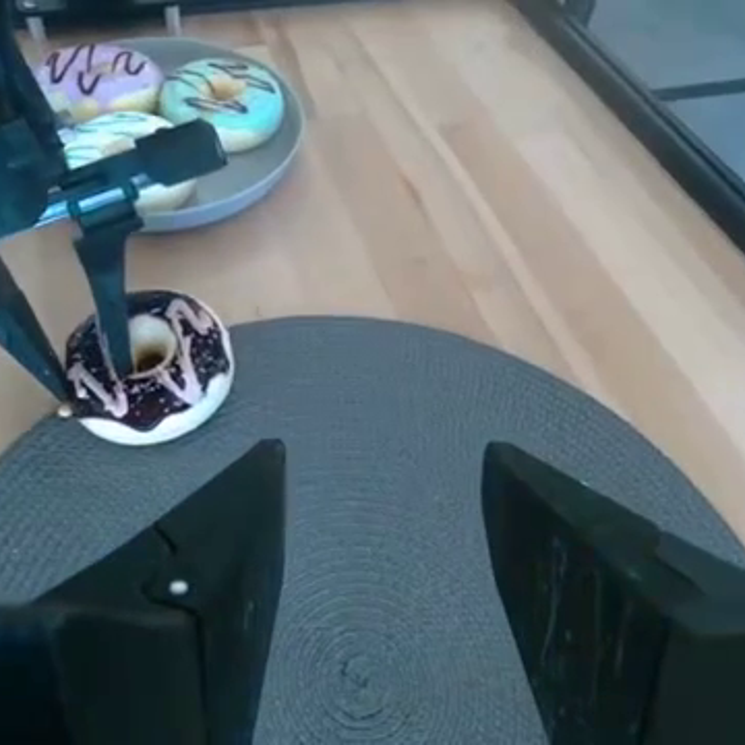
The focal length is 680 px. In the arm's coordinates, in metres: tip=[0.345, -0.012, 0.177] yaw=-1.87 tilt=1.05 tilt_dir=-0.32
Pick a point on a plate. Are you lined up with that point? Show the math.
Plate: pixel (257, 166)
Where the gripper would land if it went straight down: (335, 727)
Error right in the picture ≈ -0.049 m
Error up in the picture ≈ 0.316 m
Picture right, in the arm's axes = (cos(yaw), sin(yaw)) = (cos(-1.87), sin(-1.87)) = (-0.295, -0.956)
Picture up, in the arm's axes = (-sin(yaw), cos(yaw)) = (0.956, -0.295)
Move = error right × picture right + error up × picture up = -0.049 × (-0.295, -0.956) + 0.316 × (0.956, -0.295) = (0.317, -0.046) m
Target = tip + move = (0.345, -0.012) + (0.317, -0.046) = (0.662, -0.058) m
Distance to move = √(0.317² + (-0.046)²) = 0.320 m
Lined up (within 0.02 m)? 0.320 ≥ 0.02, so no
